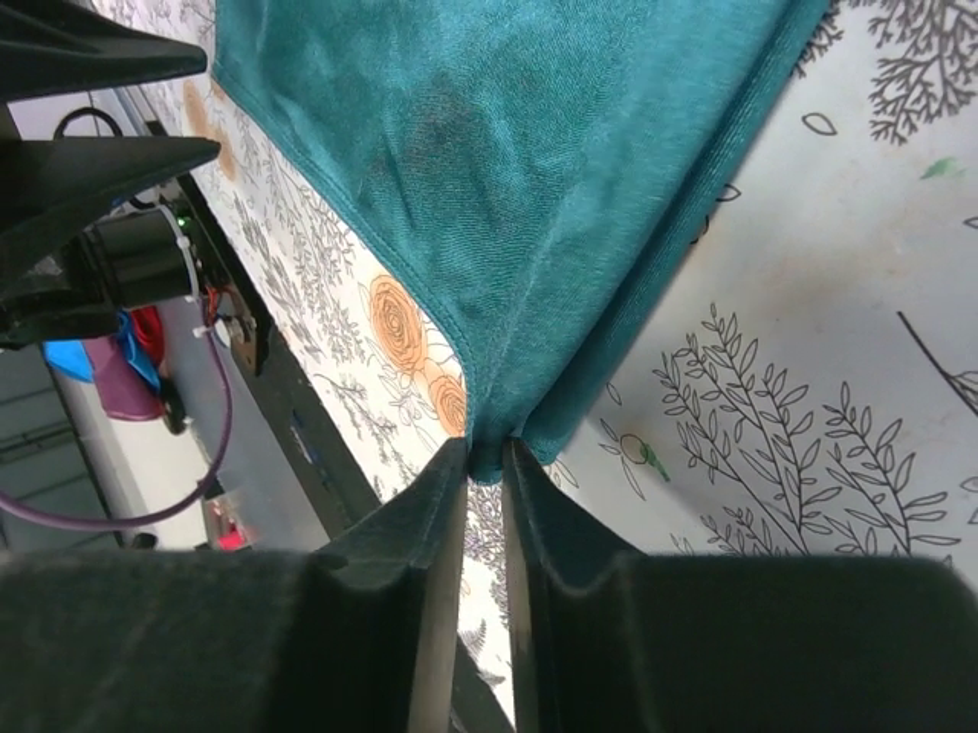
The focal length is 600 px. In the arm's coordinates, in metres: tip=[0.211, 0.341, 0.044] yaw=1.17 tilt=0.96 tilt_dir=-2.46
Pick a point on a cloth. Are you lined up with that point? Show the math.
Cloth: pixel (535, 159)
Spot straight below the gripper: (493, 446)
Gap right in the picture ≈ -0.009 m (as if seen from straight overhead; perspective puts the point's pixel right of the landing spot)
Gap up in the picture ≈ 0.066 m
Picture right, in the arm's axes = (cos(yaw), sin(yaw)) = (cos(1.17), sin(1.17)) = (0.390, 0.921)
Picture up, in the arm's axes = (-sin(yaw), cos(yaw)) = (-0.921, 0.390)
Move = gap right × picture right + gap up × picture up = -0.009 × (0.390, 0.921) + 0.066 × (-0.921, 0.390) = (-0.064, 0.017) m
Target = tip + move = (0.211, 0.341) + (-0.064, 0.017) = (0.147, 0.358) m
Length of the move = √((-0.064)² + 0.017²) = 0.066 m
Lined up (within 0.02 m)? 0.066 ≥ 0.02, so no
